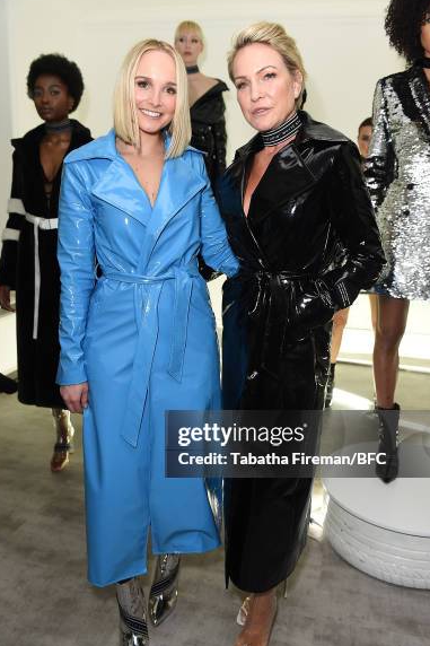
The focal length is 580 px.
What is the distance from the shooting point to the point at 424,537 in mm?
2119

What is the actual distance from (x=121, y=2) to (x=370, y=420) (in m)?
4.10

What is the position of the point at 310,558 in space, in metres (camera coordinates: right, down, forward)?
(0.41, 1.00, 2.43)

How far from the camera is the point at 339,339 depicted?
154 inches

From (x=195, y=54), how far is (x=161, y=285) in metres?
2.06

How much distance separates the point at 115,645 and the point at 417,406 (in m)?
2.96

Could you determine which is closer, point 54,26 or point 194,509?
point 194,509

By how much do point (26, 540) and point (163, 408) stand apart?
122 centimetres

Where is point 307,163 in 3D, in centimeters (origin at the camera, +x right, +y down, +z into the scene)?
(26, -45, 162)

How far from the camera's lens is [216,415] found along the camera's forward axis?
188cm

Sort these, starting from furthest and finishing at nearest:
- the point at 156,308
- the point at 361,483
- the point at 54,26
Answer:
the point at 54,26 → the point at 361,483 → the point at 156,308

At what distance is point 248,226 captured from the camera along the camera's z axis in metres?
1.70

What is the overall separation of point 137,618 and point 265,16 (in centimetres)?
496

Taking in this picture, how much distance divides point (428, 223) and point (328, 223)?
0.72 metres

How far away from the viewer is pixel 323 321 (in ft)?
5.50

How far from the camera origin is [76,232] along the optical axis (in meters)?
1.67

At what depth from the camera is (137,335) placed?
5.60 ft

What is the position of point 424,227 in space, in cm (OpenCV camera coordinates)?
(81, -37, 221)

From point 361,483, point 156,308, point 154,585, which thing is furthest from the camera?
point 361,483

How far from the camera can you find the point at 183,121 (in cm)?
171

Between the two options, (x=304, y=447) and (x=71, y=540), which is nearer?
(x=304, y=447)

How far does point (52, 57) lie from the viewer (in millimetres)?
2842

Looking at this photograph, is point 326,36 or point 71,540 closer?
point 71,540
